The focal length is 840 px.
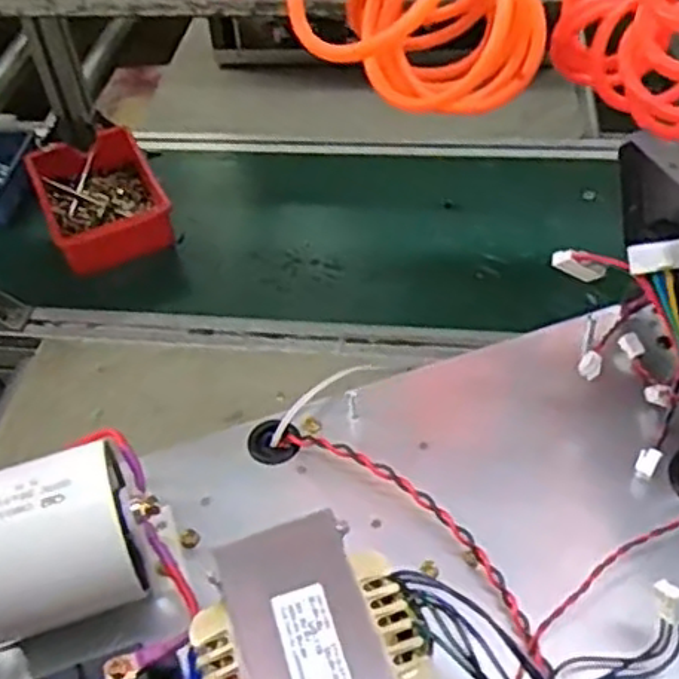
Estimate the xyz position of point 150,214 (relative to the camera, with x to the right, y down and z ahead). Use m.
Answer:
(-0.206, -0.137, 0.917)

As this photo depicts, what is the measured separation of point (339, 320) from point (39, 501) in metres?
0.58

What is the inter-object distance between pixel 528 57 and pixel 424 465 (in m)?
0.24

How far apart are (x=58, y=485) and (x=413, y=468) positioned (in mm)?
214

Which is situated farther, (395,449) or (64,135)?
(64,135)

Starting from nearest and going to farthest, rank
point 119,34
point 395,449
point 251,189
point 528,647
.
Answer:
point 528,647 < point 395,449 < point 251,189 < point 119,34

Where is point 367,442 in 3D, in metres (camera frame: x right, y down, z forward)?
(0.017, 0.061, 0.502)

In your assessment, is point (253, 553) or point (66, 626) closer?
point (253, 553)

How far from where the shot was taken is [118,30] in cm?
128.7

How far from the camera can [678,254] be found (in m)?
0.41

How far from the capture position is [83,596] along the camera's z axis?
390mm

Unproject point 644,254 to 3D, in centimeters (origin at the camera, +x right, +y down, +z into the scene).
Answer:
(14.9, -4.2, 41.4)

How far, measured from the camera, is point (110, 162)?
1.02 metres

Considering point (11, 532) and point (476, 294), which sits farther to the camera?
point (476, 294)

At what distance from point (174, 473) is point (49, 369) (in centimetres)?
42.0

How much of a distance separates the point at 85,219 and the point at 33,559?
2.168 ft

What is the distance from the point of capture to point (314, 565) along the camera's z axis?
13.38 inches

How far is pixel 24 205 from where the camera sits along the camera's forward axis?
1.00 metres

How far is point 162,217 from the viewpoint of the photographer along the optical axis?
0.93 meters

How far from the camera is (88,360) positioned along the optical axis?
2.795 ft

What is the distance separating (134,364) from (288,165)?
36.7cm

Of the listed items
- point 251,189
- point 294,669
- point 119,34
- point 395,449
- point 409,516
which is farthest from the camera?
point 119,34

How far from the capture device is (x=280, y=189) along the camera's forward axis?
3.502 ft
